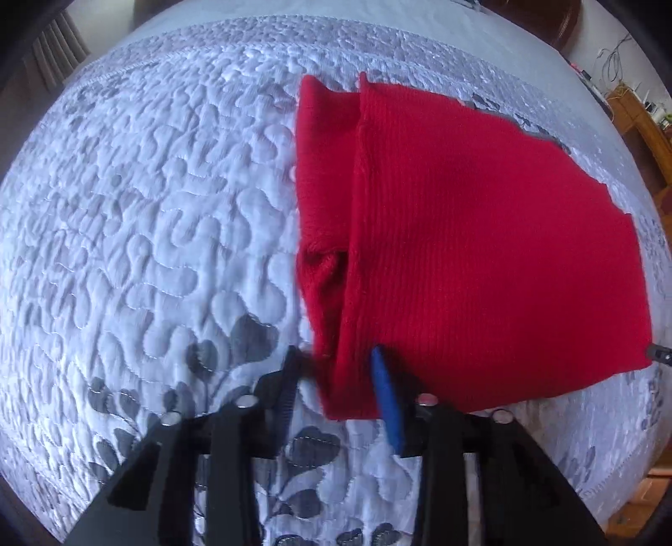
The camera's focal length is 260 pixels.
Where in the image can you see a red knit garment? (483,251)
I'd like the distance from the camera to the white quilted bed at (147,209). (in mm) The white quilted bed at (147,209) has a depth from the camera of 134 mm.
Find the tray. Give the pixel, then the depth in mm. This photo doesn't show any tray.
